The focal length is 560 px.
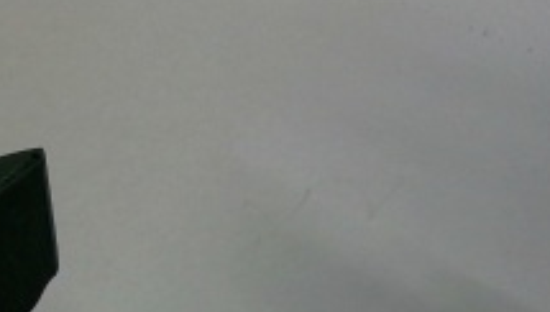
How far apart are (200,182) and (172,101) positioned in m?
0.037

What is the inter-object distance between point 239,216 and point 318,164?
0.027 m

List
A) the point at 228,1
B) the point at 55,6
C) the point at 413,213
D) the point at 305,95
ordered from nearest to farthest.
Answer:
the point at 413,213, the point at 305,95, the point at 228,1, the point at 55,6

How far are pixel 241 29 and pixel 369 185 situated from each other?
82 millimetres

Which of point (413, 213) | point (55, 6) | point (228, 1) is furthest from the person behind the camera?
point (55, 6)

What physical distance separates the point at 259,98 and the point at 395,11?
0.188 ft

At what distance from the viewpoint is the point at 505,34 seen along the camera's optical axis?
17.4 centimetres

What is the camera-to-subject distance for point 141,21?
0.706 feet

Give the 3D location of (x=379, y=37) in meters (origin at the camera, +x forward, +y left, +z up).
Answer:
(0.184, -0.035, 0.040)

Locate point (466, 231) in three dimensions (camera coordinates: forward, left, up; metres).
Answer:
(0.138, -0.047, -0.018)

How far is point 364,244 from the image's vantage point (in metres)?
0.141

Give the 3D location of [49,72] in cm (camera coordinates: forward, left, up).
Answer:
(20.8, 8.5, 3.1)

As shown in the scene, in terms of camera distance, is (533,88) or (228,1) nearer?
(533,88)

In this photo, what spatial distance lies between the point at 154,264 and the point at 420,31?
111 mm

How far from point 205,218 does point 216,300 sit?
0.025 metres

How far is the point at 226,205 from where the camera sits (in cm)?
15.7

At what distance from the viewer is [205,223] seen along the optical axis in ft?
0.507

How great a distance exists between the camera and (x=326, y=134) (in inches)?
6.49

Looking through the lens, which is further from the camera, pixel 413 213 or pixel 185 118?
pixel 185 118

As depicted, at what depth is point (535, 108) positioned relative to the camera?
156mm

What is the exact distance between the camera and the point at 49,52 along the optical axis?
215 mm

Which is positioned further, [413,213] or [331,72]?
[331,72]

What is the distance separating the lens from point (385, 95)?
169 mm
